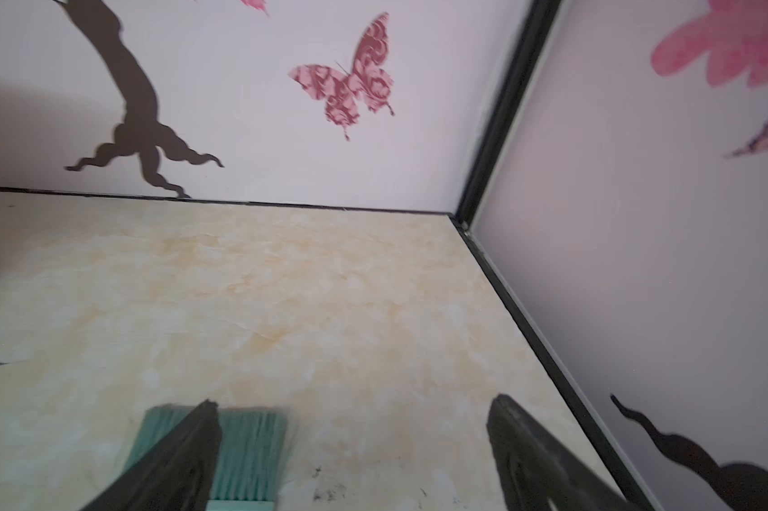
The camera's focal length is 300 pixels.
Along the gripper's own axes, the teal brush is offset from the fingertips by 86 mm to the left, 173 mm down and 108 mm forward.
